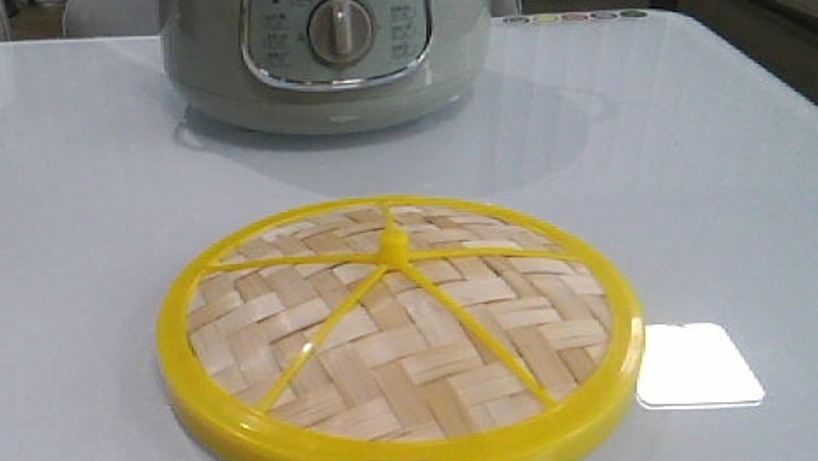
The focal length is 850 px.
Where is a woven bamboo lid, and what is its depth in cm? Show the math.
Location: (451, 335)
Opposite edges: (159, 341), (640, 353)
Size in the image = sqrt((640 - 159)^2 + (353 - 341)^2) = 481 px
True size: about 20.8 cm
Depth = focal length * true size / size in the image = 850 * 20.8 / 481 = 36.8 cm
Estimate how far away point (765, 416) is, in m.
0.353
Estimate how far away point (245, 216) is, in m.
0.518
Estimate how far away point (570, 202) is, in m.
0.515
